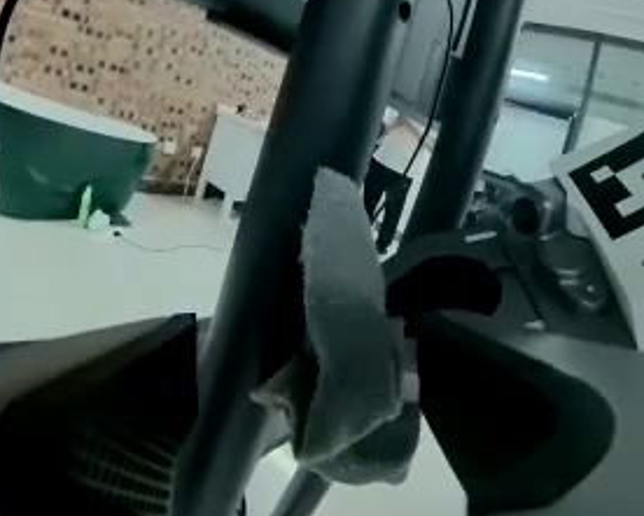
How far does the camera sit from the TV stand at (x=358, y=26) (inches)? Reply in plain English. The TV stand at (x=358, y=26) appears at a camera distance of 4.7 in.
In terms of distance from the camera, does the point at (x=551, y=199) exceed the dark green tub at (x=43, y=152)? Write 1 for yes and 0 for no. 0
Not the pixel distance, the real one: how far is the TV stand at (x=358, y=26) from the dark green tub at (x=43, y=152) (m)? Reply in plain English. As the crow flies, the TV stand at (x=358, y=26) to the dark green tub at (x=43, y=152) is 1.903 m.
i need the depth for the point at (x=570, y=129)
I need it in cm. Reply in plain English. Measured from the camera, the point at (x=570, y=129) is 286.7 cm away.
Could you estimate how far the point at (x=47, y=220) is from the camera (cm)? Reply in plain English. Along the camera's viewing axis, the point at (x=47, y=220) is 163.0 cm out.
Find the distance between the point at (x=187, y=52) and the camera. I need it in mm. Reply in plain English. The distance between the lens and the point at (x=187, y=52) is 2176 mm.
